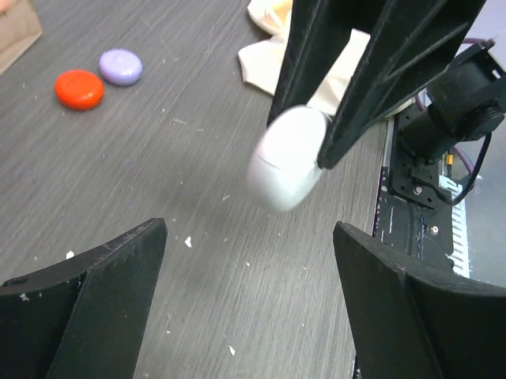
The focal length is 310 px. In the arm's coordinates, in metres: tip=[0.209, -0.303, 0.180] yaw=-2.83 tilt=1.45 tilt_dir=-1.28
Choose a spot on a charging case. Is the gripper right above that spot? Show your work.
Charging case: pixel (286, 158)
Where the gripper would land: (248, 225)
Gap right in the image: about 0.004 m
Gap up in the image: about 0.006 m
Image right, in the arm's axes = (cos(yaw), sin(yaw)) = (cos(-2.83), sin(-2.83)) = (-0.952, -0.307)
Image up, in the arm's axes = (-sin(yaw), cos(yaw)) = (0.307, -0.952)
Move = gap right * image right + gap up * image up = 0.004 * (-0.952, -0.307) + 0.006 * (0.307, -0.952) = (-0.002, -0.007) m
Goal = tip + move = (0.209, -0.303) + (-0.002, -0.007) = (0.207, -0.310) m
Length of the move = sqrt((-0.002)^2 + (-0.007)^2) = 0.007 m
Lined up (within 0.02 m)? 0.007 < 0.02, so yes
